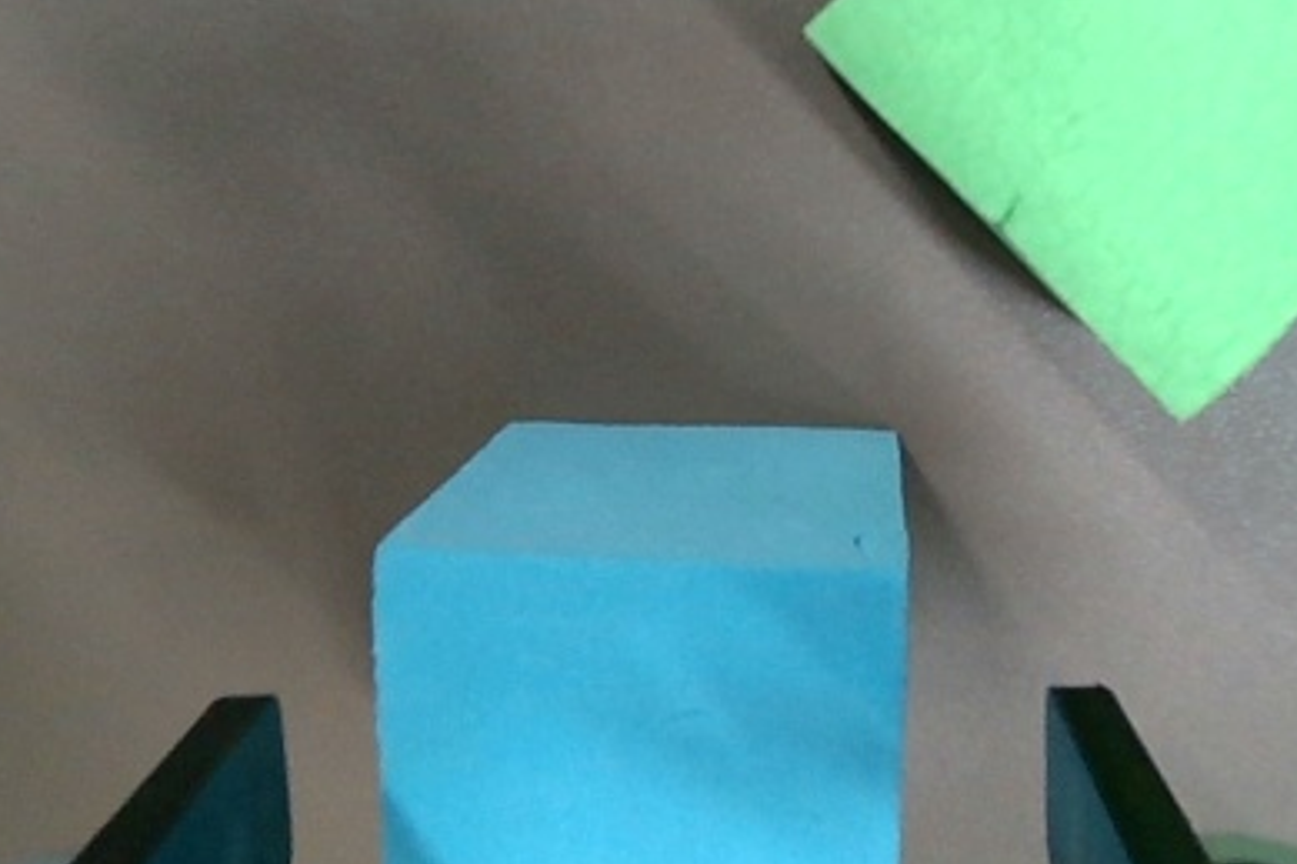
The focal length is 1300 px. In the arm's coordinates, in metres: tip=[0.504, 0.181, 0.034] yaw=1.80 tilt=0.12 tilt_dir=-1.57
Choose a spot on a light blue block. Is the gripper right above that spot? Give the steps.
Light blue block: pixel (638, 622)
Going straight down, the gripper lands at: (670, 711)
Error right in the image ≈ 0.001 m
Error up in the image ≈ 0.021 m
Image right, in the arm's axes = (cos(yaw), sin(yaw)) = (cos(1.80), sin(1.80)) = (-0.227, 0.974)
Image up, in the arm's axes = (-sin(yaw), cos(yaw)) = (-0.974, -0.227)
Move = error right × image right + error up × image up = 0.001 × (-0.227, 0.974) + 0.021 × (-0.974, -0.227) = (-0.021, -0.004) m
Goal = tip + move = (0.504, 0.181) + (-0.021, -0.004) = (0.483, 0.177) m
Length of the move = √((-0.021)² + (-0.004)²) = 0.021 m
Lined up (within 0.02 m)? 0.021 ≥ 0.02, so no
